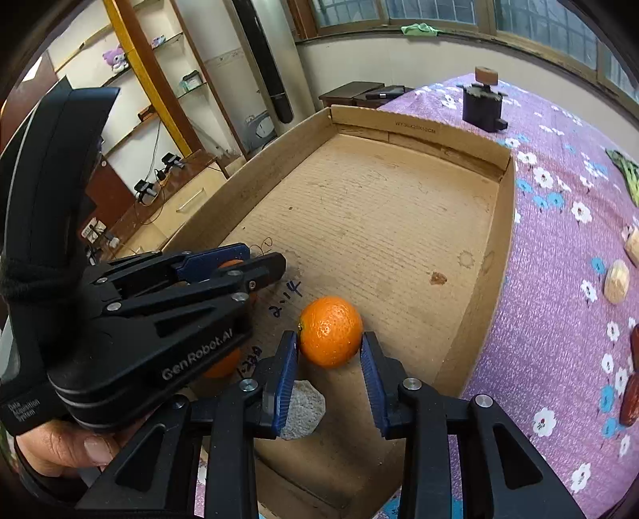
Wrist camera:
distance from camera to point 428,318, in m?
0.136
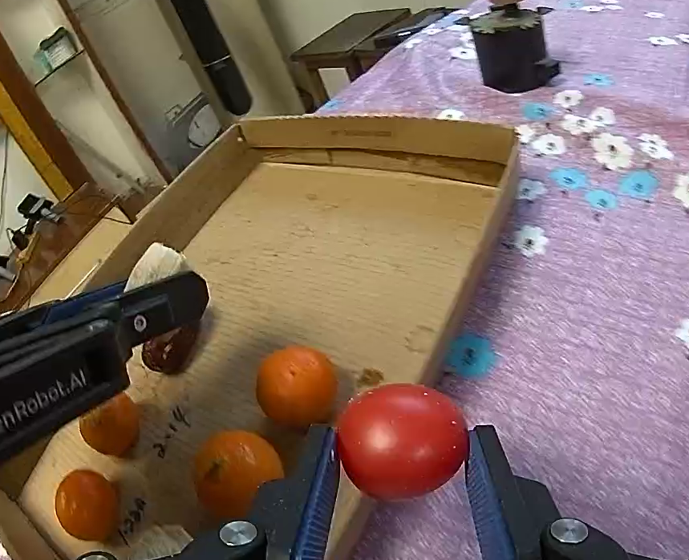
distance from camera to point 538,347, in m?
0.194
